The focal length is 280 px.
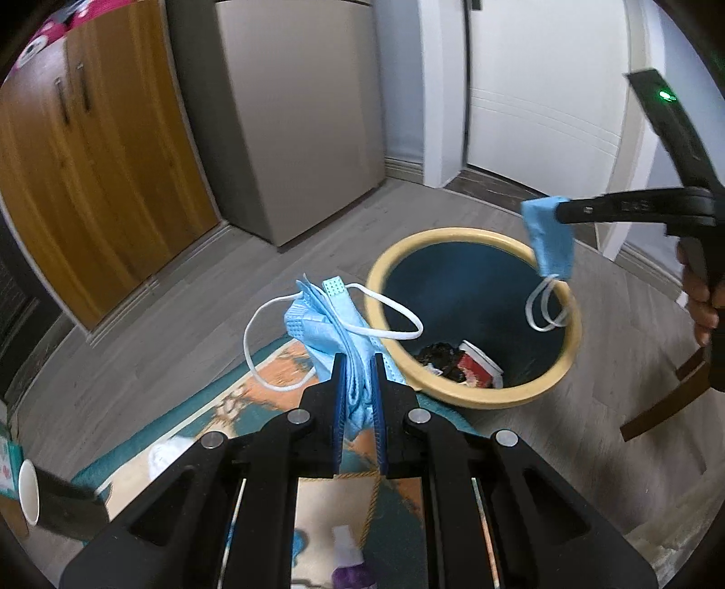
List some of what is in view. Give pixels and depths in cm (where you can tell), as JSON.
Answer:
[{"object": "white door", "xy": [544, 100], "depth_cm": 72.3}, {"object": "trash bin", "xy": [390, 267], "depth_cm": 34.0}, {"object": "crumpled blue face mask", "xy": [326, 322], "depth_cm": 14.2}, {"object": "white tissue", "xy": [166, 453], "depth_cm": 20.0}, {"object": "chair leg", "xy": [666, 403]}, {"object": "paper cup", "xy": [30, 496]}]

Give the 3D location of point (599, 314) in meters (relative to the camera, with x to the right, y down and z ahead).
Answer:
(0.653, 0.046, 0.549)

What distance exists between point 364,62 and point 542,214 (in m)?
0.84

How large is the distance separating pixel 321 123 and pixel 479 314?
65.2 centimetres

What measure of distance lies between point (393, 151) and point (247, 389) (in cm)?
106.6

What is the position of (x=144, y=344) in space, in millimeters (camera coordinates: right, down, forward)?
(-612, 135, 614)

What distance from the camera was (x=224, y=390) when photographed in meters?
0.26

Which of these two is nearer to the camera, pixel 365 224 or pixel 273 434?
pixel 273 434

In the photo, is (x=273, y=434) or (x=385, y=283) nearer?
(x=273, y=434)

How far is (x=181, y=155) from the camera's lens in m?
0.61

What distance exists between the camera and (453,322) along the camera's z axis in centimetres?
47.9

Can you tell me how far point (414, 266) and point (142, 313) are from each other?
838 mm

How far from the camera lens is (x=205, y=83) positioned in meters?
0.47

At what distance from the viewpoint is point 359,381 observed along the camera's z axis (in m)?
0.12

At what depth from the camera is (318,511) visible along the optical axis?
184 mm

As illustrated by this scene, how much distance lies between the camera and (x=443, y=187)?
3.418 ft

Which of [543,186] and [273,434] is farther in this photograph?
[543,186]

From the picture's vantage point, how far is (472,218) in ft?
2.85
